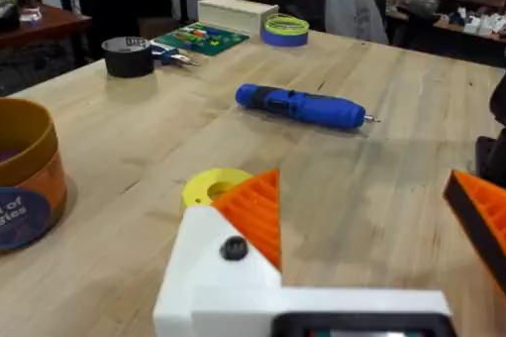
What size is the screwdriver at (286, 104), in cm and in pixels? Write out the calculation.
True size ≈ 23.4 cm
Opposite edges: (236, 96), (377, 119)
Size in the image = √((377 - 236)² + (119 - 96)²) = 143 px
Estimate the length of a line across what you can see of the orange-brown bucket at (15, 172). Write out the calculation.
True size ≈ 15.2 cm
Opposite edges: (15, 98), (15, 248)
Size in the image = 248 - 98 = 150 px
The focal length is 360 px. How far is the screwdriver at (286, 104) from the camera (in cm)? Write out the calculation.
Distance from the camera = focal length × true size / size in the image = 360 × 23.4 / 143 = 58.9 cm
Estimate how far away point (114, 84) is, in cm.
63.5
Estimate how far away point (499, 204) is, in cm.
18.9
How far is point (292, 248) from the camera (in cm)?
36.5
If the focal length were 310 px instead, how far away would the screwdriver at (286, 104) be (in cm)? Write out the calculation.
Distance from the camera = focal length × true size / size in the image = 310 × 23.4 / 143 = 50.7 cm
